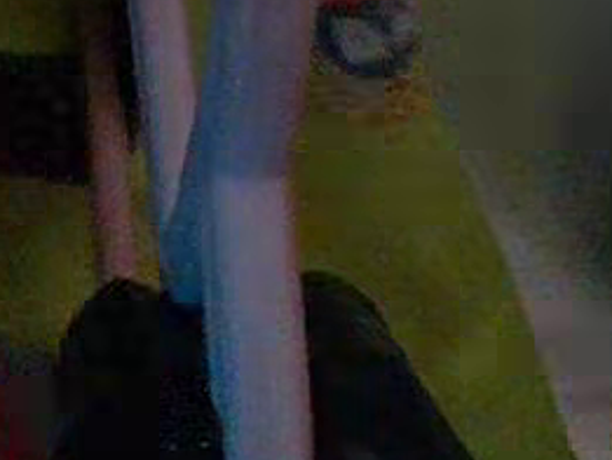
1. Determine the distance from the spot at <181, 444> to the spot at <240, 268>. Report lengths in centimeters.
approx. 1.3 cm
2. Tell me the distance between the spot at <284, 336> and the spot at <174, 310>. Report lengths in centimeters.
approx. 1.5 cm
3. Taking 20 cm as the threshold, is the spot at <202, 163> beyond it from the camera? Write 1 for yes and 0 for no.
0
